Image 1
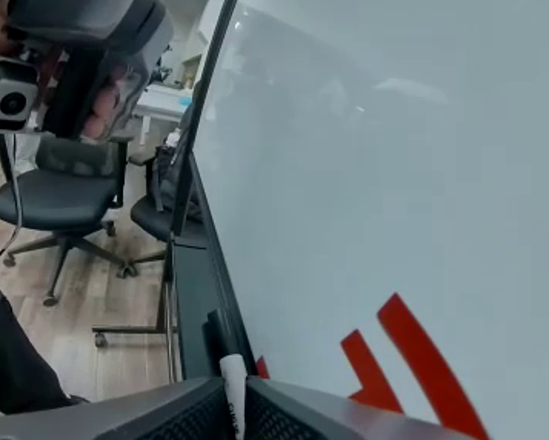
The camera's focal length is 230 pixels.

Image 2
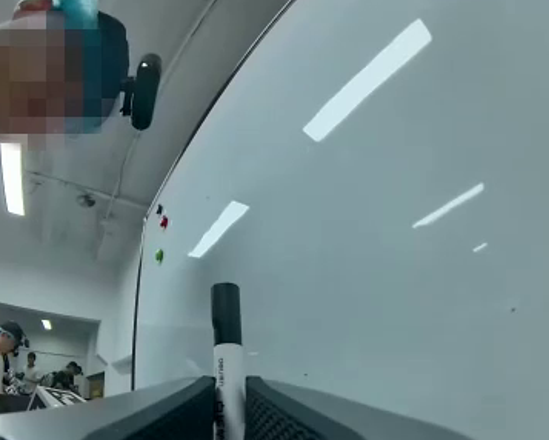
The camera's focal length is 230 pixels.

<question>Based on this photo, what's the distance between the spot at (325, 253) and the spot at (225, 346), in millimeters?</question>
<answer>The spot at (325, 253) and the spot at (225, 346) sit about 125 millimetres from each other.</answer>
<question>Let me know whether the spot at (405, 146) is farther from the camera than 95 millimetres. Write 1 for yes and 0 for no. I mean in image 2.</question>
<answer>1</answer>
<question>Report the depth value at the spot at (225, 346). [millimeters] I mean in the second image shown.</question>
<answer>Looking through the camera, the spot at (225, 346) is about 98 millimetres away.</answer>
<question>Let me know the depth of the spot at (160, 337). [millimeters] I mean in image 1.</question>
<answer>The camera depth at the spot at (160, 337) is 973 millimetres.</answer>
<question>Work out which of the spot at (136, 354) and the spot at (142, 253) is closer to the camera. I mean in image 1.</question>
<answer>In the comparison between the spot at (136, 354) and the spot at (142, 253), the closer to the camera is the spot at (136, 354).</answer>
